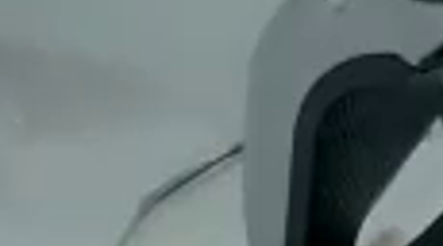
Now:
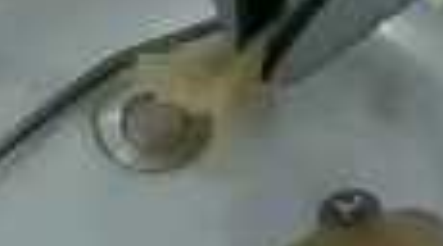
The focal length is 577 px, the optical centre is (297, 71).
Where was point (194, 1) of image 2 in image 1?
hidden
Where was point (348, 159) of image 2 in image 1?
out of view
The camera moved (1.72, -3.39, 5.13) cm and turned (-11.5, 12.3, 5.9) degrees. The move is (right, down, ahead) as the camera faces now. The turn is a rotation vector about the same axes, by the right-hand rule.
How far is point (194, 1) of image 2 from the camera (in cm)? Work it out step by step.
Same point in image 1: hidden, so can't triangulate
Depth ~ 32.6 cm
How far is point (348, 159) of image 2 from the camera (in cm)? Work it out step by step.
Same point in image 1: out of view, so can't triangulate
Depth ~ 29.3 cm
